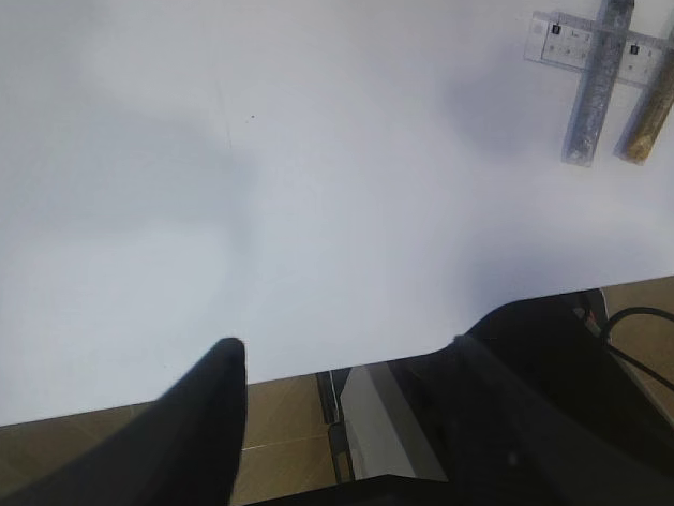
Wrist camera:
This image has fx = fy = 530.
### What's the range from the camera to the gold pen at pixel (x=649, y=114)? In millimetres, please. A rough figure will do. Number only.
324

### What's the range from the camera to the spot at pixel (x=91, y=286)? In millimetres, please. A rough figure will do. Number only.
317

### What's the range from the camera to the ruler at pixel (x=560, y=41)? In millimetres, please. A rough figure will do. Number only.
321

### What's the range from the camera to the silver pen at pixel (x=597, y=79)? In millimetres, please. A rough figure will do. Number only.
320

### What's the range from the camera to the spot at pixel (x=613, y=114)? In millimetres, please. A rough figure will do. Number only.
329

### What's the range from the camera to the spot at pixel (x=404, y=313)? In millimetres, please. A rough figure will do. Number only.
333

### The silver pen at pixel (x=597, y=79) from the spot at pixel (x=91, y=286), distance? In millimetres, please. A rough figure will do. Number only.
329

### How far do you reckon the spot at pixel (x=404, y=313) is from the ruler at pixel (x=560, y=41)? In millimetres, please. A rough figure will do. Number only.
193

